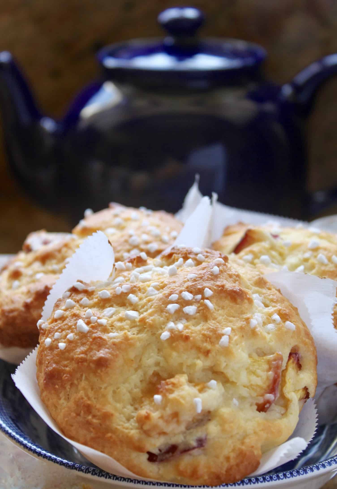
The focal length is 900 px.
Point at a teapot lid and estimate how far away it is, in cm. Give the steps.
Pixel: (181, 55)
Endpoints: (97, 57), (264, 54)
Span in the image = √((264 - 97)² + (57 - 54)²) = 167 px
True span ≈ 9.3 cm
Distance = focal length · true span / span in the image = 900 · 9.3 / 167 = 50.1 cm
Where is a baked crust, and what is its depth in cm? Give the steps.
Pixel: (177, 367)
Endpoints: (36, 361), (316, 376)
Span in the image = √((316 - 36)² + (376 - 361)²) = 280 px
True span ≈ 9.0 cm
Distance = focal length · true span / span in the image = 900 · 9.0 / 280 = 28.9 cm
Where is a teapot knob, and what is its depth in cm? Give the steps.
Pixel: (181, 21)
Endpoints: (158, 21), (204, 20)
Span in the image = √((204 - 158)² + (21 - 20)²) = 46 px
True span ≈ 2.5 cm
Distance = focal length · true span / span in the image = 900 · 2.5 / 46 = 48.9 cm
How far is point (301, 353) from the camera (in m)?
0.301
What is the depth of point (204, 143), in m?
0.492
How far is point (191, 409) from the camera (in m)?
0.281
